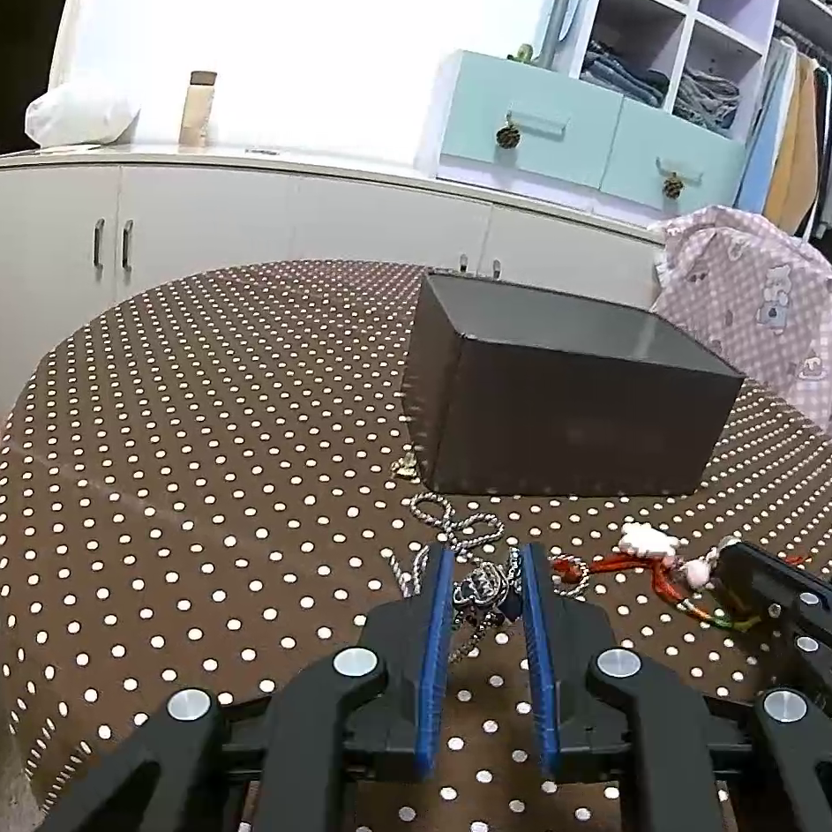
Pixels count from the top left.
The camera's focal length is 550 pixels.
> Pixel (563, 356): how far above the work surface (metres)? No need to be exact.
0.06 m
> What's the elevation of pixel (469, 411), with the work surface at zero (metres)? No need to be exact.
0.04 m
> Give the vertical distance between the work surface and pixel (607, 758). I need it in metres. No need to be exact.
0.06 m
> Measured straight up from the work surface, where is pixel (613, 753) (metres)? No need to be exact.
0.06 m
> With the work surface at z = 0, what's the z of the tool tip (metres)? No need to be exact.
0.04 m
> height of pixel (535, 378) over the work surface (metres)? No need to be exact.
0.05 m
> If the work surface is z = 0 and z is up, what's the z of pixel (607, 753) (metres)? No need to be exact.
0.06 m
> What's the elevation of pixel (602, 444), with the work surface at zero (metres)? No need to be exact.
0.03 m
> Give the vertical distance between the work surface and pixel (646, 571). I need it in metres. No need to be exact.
0.00 m
